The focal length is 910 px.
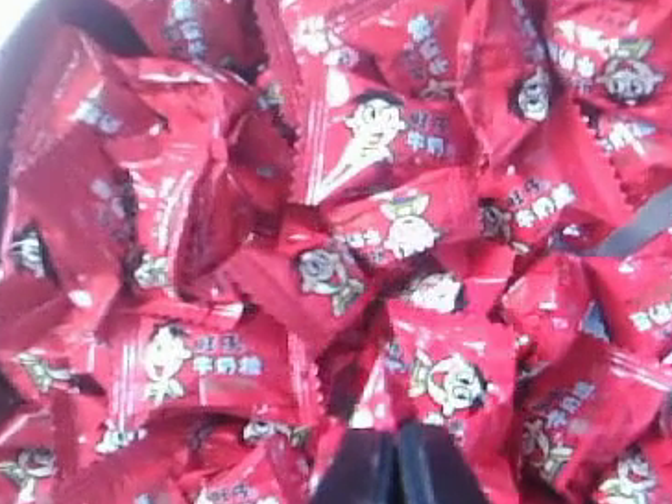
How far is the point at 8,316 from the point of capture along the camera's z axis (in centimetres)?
21.1

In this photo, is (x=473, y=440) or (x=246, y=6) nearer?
(x=473, y=440)

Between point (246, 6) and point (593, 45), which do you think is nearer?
point (593, 45)

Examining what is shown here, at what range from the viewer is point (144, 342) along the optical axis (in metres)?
0.20

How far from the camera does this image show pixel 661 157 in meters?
0.18

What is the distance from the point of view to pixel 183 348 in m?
0.20

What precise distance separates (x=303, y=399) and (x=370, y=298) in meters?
0.03

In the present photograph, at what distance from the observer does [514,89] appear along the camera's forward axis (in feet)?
0.60

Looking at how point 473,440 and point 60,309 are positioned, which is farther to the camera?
point 60,309

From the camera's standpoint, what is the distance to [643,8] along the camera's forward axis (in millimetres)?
169

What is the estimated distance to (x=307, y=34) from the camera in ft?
0.63

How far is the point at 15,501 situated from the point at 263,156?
95 mm

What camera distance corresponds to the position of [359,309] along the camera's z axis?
18.6cm

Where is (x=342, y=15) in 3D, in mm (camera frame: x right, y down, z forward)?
(1, -48, 186)

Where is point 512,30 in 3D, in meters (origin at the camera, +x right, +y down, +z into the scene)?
(0.035, -0.044, 0.178)

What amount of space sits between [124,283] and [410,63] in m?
0.08

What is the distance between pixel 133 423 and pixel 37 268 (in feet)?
0.14

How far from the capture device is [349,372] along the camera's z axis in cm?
20.2

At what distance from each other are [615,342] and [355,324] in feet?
0.18

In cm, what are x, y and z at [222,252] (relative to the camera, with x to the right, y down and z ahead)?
(-2.4, 0.0, 19.4)

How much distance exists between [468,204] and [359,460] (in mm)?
89
